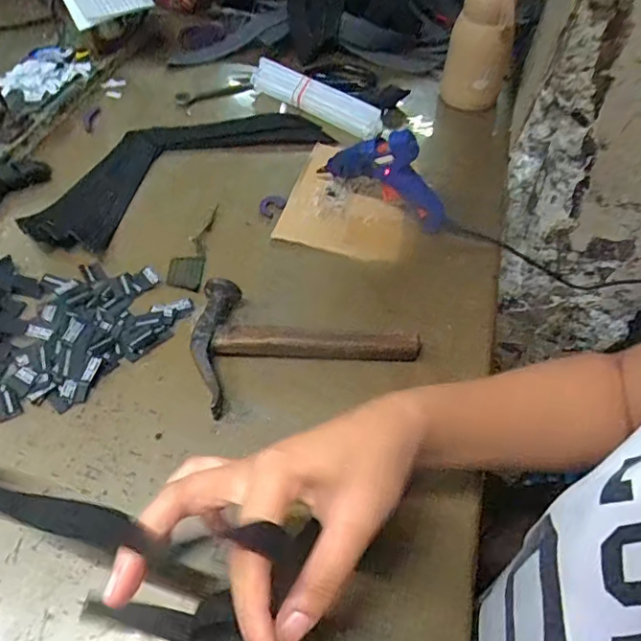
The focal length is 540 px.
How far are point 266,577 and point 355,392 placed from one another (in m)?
0.235

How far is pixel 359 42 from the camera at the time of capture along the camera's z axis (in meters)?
0.834

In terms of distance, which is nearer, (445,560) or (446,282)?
(445,560)

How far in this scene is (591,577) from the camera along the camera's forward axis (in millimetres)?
238

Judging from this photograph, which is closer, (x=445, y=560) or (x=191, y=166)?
(x=445, y=560)

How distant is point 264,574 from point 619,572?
0.149 meters

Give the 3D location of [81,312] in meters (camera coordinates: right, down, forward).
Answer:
(-0.207, -0.007, 0.471)

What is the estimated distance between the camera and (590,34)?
46.4 cm

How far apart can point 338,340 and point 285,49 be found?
476 millimetres

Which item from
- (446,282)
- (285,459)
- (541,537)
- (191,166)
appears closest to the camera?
(285,459)

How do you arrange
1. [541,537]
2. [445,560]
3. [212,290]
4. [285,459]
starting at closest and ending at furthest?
1. [285,459]
2. [541,537]
3. [445,560]
4. [212,290]

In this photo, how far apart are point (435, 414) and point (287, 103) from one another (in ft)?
1.755

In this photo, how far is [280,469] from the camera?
245 mm

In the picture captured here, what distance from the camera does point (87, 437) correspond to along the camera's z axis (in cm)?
40.7

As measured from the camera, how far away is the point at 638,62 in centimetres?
46.4

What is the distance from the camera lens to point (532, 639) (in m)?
0.261

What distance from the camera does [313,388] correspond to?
0.447 m

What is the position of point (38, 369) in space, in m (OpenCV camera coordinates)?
(-0.227, 0.039, 0.436)

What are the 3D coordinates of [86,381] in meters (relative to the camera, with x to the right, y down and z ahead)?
(-0.186, 0.049, 0.431)

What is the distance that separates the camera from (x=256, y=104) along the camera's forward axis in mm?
699

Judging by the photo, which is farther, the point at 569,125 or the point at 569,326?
the point at 569,326

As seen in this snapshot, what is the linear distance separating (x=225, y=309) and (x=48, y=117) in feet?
1.260

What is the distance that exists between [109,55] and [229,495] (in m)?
0.709
